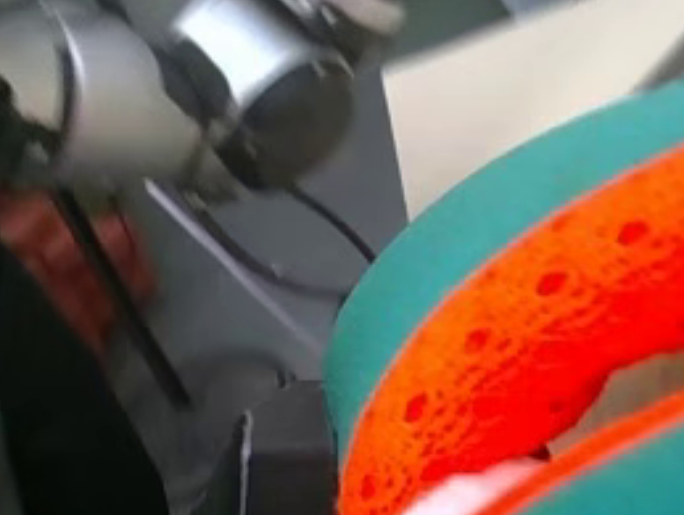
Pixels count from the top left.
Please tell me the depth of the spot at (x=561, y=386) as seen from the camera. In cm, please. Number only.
6.4

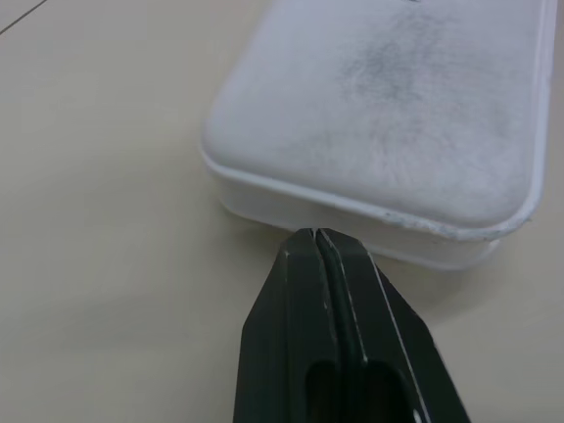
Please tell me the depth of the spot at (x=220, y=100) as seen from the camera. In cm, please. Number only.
10.1

